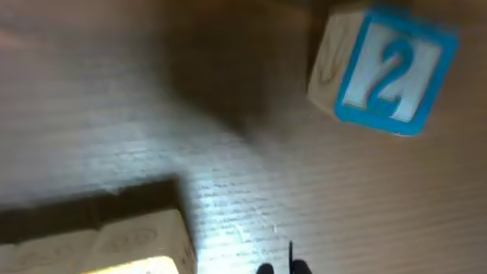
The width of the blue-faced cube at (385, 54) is 3.9 cm.
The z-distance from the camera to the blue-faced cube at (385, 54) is 9.2 cm.
